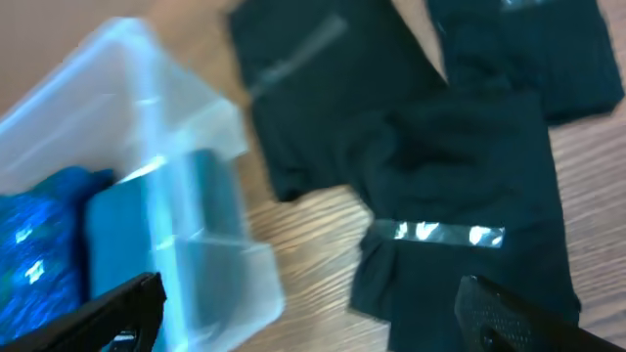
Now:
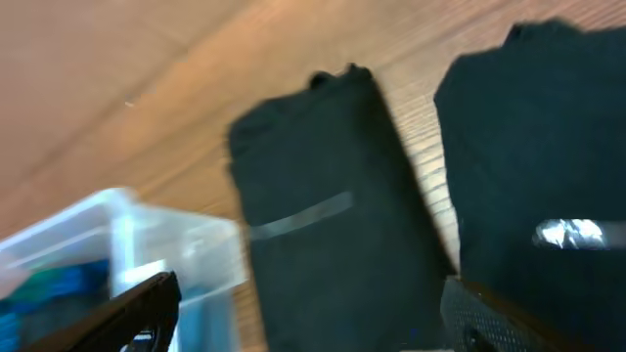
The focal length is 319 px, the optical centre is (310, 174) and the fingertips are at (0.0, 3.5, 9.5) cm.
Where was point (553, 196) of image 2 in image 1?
out of view
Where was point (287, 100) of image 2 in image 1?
out of view
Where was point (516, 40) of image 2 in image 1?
out of view
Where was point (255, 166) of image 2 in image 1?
[252, 10]
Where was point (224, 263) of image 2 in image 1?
[227, 138]
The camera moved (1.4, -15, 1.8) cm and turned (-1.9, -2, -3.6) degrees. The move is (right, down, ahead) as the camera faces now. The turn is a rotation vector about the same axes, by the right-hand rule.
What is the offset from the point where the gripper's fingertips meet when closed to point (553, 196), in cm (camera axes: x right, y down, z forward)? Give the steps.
In image 1: out of view, so can't triangulate
Depth ≈ 18.4 cm
Right of the camera ≈ 14.2 cm
Down from the camera ≈ 1.2 cm
Offset = (right, down, depth) - fingertips = (14.2, 1.2, 18.4) - (0.0, 3.5, 9.5) = (14.2, -2.3, 8.9) cm
Between the fingers? no
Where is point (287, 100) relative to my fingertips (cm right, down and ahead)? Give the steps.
In image 1: out of view, so can't triangulate
Depth ≈ 29.0 cm
Right of the camera = (x - centre x) * depth / focal length = (287 - 310) * 29.0 / 319 = -2.1 cm
Down from the camera = (y - centre y) * depth / focal length = (100 - 174) * 29.0 / 319 = -6.7 cm
Offset = (right, down, depth) - fingertips = (-2.1, -6.7, 29.0) - (0.0, 3.5, 9.5) = (-2.1, -10.2, 19.5) cm
Between the fingers? no
